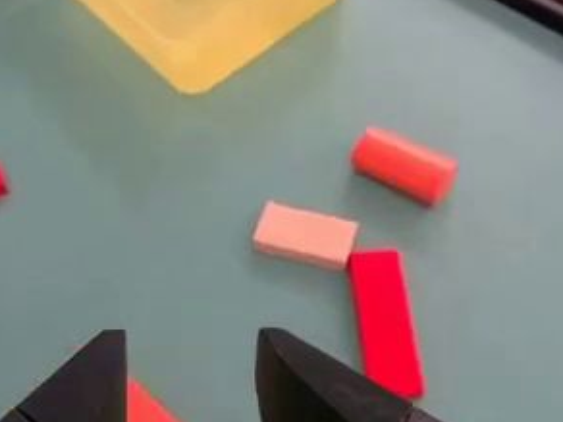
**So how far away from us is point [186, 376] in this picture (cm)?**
around 38.3 centimeters

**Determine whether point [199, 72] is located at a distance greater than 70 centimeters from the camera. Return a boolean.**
false

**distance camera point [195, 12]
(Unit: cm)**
around 55.3 centimeters

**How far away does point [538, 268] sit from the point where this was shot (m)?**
around 0.413 meters

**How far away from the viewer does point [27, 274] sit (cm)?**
around 42.6 centimeters

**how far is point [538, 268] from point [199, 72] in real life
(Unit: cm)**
around 26.6 centimeters

